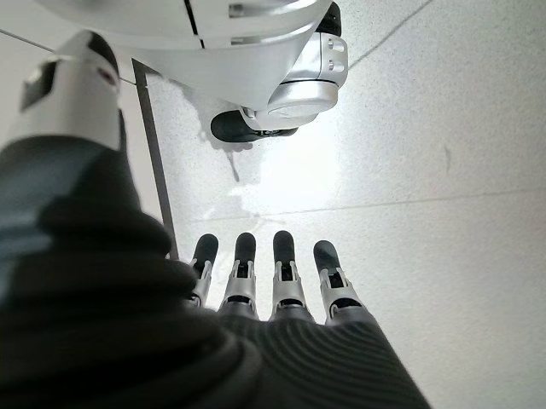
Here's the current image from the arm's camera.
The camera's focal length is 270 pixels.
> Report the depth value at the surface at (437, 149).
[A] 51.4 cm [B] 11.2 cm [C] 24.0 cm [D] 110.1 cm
[A]
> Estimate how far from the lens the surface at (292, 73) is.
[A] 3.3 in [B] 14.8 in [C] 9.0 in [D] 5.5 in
[C]
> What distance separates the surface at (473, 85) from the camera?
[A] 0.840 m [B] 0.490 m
[B]
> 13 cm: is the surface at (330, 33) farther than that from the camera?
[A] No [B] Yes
[B]
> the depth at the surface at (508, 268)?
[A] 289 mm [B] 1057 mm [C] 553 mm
[C]
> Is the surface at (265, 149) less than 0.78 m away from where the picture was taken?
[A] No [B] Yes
[B]
